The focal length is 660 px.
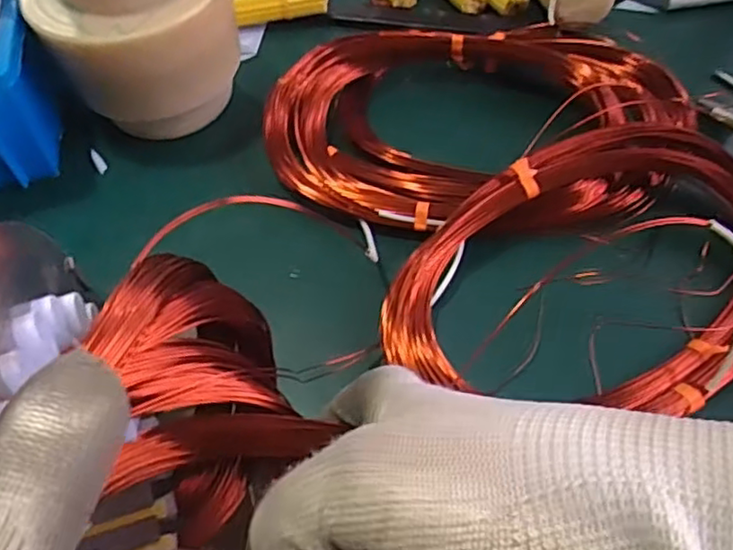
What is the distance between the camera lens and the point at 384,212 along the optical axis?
0.360m

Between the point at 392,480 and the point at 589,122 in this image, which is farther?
the point at 589,122

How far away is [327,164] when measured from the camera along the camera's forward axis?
1.250 feet

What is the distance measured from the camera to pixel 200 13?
0.352 m

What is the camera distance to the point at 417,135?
16.32 inches

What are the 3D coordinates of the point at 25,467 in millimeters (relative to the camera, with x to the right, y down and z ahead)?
(-49, 28, 95)

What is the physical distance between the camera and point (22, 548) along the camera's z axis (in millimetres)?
91

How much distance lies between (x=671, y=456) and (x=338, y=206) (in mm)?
269

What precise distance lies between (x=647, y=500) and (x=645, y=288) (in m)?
0.251

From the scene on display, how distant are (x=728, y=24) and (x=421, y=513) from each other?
0.458 m

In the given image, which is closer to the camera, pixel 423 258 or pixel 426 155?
pixel 423 258

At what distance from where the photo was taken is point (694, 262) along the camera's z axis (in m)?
0.337

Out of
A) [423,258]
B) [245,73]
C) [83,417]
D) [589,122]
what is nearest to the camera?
[83,417]

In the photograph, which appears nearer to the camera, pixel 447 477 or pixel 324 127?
pixel 447 477

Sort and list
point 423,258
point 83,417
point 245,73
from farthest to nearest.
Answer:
1. point 245,73
2. point 423,258
3. point 83,417

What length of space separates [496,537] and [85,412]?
71mm

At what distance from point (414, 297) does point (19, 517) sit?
0.237 metres

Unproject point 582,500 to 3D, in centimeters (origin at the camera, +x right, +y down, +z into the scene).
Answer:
(3.7, 3.9, 11.3)

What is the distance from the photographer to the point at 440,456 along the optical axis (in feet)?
0.398

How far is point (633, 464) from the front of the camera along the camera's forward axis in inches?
4.53

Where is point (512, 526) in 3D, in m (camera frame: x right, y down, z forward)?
(0.025, 0.043, 0.114)

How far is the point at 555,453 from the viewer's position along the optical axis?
11.9cm

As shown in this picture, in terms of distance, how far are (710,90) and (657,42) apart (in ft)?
0.184
